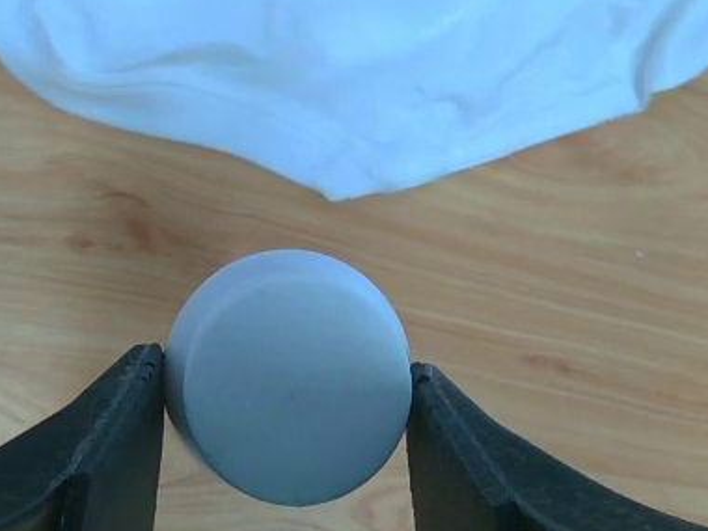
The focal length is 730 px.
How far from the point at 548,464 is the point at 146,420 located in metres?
0.06

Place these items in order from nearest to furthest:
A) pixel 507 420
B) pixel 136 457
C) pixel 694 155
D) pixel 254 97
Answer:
pixel 136 457 → pixel 254 97 → pixel 507 420 → pixel 694 155

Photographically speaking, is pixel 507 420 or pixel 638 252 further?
pixel 638 252

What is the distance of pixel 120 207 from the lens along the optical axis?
255 mm

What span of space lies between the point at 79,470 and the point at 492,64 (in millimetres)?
252

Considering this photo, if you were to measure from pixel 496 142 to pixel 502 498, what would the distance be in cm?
24.9

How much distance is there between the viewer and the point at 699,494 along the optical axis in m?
0.34

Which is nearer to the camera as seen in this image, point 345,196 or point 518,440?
point 518,440

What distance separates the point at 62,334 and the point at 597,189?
23.6 cm

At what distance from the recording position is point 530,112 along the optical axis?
31.8 cm

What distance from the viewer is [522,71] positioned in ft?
1.00

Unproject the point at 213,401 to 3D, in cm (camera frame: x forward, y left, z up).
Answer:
(11.7, 2.3, -2.2)

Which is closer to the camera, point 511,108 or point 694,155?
point 511,108

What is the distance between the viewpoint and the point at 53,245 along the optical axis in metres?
0.24

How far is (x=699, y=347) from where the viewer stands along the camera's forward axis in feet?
1.15

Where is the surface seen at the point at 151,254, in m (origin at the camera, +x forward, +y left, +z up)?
(0.258, 0.073, 0.004)

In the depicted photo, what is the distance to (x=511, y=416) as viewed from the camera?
0.31 metres

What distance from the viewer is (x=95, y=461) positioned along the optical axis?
0.287ft

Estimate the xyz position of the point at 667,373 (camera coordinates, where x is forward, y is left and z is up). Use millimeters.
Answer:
(342, -143, -50)

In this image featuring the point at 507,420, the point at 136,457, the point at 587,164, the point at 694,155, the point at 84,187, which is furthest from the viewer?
the point at 694,155

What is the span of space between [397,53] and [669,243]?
16.2 centimetres

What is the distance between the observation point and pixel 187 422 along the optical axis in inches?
4.68

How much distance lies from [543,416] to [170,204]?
7.02 inches
